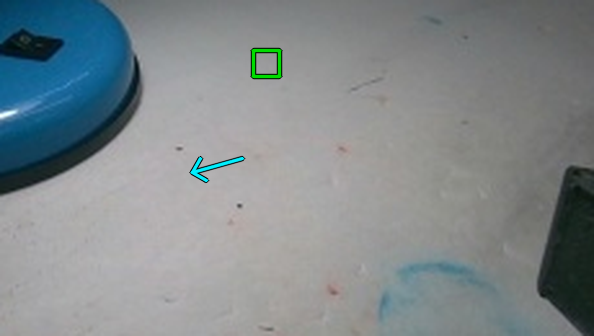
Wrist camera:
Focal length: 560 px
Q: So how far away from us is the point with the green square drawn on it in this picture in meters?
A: About 0.274 meters.
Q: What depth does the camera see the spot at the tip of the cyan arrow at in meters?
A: The camera is 0.205 meters from the spot at the tip of the cyan arrow.
